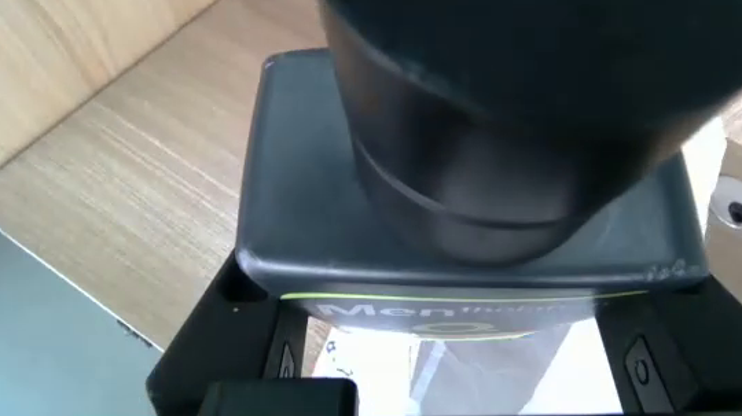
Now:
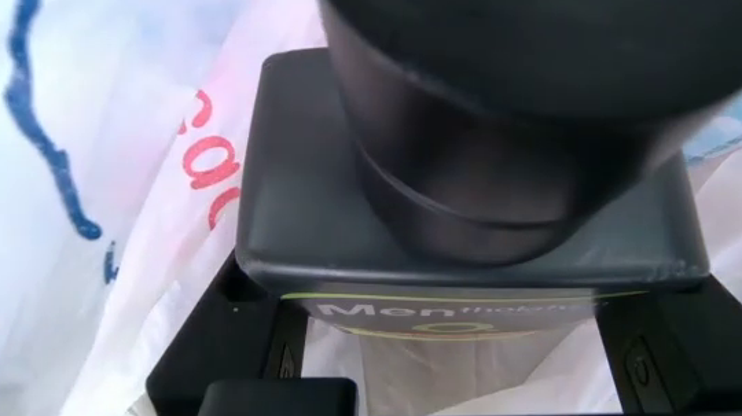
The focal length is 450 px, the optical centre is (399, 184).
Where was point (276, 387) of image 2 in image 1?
on the gripper
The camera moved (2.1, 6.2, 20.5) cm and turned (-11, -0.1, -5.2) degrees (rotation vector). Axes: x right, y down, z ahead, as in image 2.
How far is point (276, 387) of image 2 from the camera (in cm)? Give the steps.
Same point in image 1: it moves with the camera, so can't triangulate
Depth: about 6.5 cm
